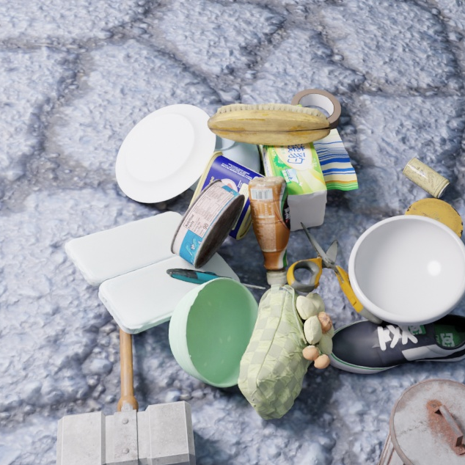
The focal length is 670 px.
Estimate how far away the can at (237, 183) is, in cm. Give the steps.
Opposite edges: (261, 175), (229, 235)
Real size ≈ 10.8 cm
Size in pixels = √((261 - 229)² + (235 - 175)²) = 68 px
Depth = focal length × real size / size in pixels = 670 × 10.8 / 68 = 106.4 cm
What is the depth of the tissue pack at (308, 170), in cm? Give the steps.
Opposite edges: (318, 94), (291, 229)
Real size ≈ 23.3 cm
Size in pixels = √((318 - 291)² + (229 - 94)²) = 138 px
Depth = focal length × real size / size in pixels = 670 × 23.3 / 138 = 113.1 cm
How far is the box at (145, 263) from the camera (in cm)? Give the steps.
Opposite edges: (113, 319), (220, 256)
Real size ≈ 18.6 cm
Size in pixels = √((220 - 113)² + (319 - 256)²) = 124 px
Depth = focal length × real size / size in pixels = 670 × 18.6 / 124 = 100.5 cm
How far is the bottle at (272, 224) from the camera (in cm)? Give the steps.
Opposite edges: (267, 176), (276, 285)
Real size ≈ 16.7 cm
Size in pixels = √((276 - 267)² + (285 - 176)²) = 109 px
Depth = focal length × real size / size in pixels = 670 × 16.7 / 109 = 102.7 cm
